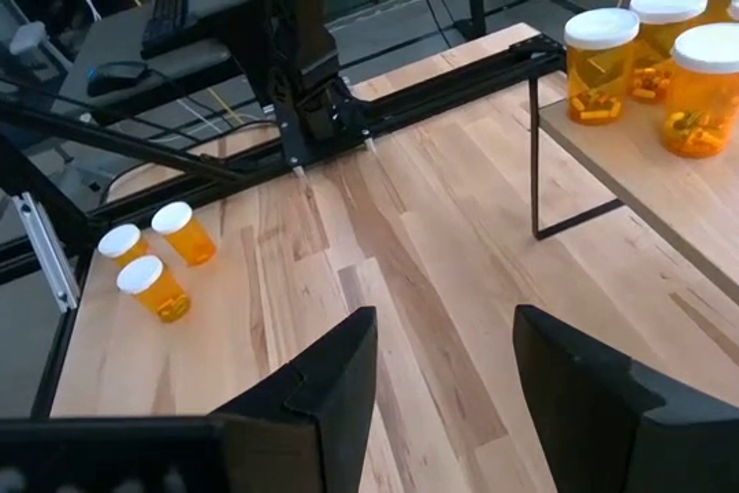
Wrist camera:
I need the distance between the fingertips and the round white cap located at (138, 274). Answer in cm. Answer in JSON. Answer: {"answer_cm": 44.9}
